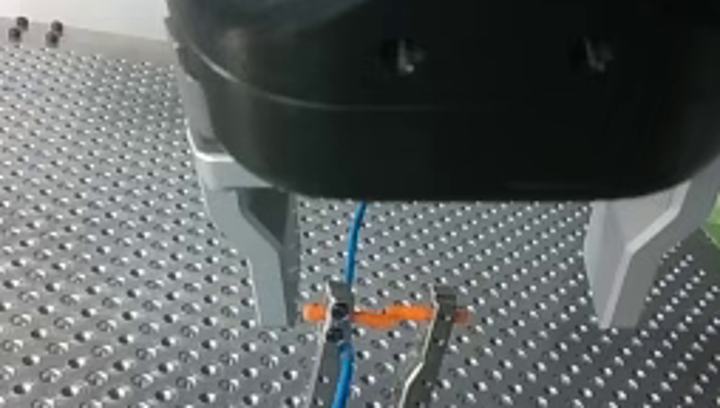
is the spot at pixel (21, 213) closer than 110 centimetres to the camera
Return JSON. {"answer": true}
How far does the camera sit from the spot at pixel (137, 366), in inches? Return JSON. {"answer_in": 16.1}
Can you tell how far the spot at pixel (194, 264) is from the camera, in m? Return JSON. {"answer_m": 0.494}
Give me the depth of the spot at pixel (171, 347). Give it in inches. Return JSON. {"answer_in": 16.7}
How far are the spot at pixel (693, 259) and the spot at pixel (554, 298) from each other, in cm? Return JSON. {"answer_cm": 14.7}
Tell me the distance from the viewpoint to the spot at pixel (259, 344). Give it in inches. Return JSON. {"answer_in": 17.3}
